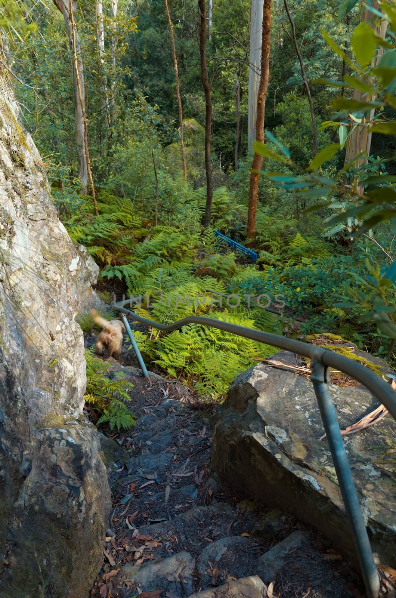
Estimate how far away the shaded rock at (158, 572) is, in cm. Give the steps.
Endpoints: (126, 577), (194, 559)
Actual size ≈ 32.5 cm
Size in the image = √((194 - 126)² + (577 - 559)²) = 70 px
Focal length ≈ 410 px
Depth = focal length · actual size / size in the image = 410 · 32.5 / 70 = 190.4 cm
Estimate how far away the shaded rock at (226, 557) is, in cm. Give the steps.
Endpoints: (196, 569), (251, 552)
Actual size ≈ 26.9 cm
Size in the image = √((251 - 196)² + (569 - 552)²) = 58 px
Depth = focal length · actual size / size in the image = 410 · 26.9 / 58 = 190.2 cm
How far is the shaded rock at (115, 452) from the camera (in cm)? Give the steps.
Endpoints: (107, 436), (107, 469)
Actual size ≈ 24.8 cm
Size in the image = 469 - 436 = 33 px
Depth = focal length · actual size / size in the image = 410 · 24.8 / 33 = 308.1 cm
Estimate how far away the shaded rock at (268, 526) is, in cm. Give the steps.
Endpoints: (255, 536), (280, 511)
Actual size ≈ 17.3 cm
Size in the image = √((280 - 255)² + (536 - 511)²) = 35 px
Depth = focal length · actual size / size in the image = 410 · 17.3 / 35 = 202.7 cm
